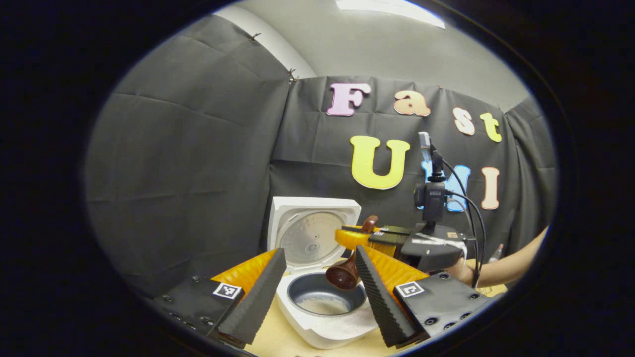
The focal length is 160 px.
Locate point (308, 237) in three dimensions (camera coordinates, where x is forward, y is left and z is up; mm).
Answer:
(378, 25, -166)

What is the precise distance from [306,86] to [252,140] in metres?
0.696

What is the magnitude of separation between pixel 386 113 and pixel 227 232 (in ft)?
4.096

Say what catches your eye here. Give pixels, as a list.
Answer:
- white rice cooker (325, 333)
- dark wooden spoon (343, 274)
- little white rice (322, 306)

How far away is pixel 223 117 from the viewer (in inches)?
24.52

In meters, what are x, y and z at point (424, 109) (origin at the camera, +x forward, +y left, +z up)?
(0.786, -0.716, 0.541)

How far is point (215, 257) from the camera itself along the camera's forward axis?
59.4 cm

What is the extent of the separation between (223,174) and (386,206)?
88.2cm

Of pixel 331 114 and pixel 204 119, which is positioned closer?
pixel 204 119

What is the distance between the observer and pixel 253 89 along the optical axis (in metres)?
0.764

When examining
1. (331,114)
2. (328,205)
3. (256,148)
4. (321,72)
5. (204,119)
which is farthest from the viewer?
(321,72)

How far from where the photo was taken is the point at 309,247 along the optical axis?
39.2cm

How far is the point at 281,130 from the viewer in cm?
104.7

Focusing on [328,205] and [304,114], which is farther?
[304,114]

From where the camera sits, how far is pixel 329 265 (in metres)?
0.447

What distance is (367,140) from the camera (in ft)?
2.911

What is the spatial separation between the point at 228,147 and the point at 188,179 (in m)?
0.281

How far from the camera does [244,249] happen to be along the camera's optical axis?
0.784 m
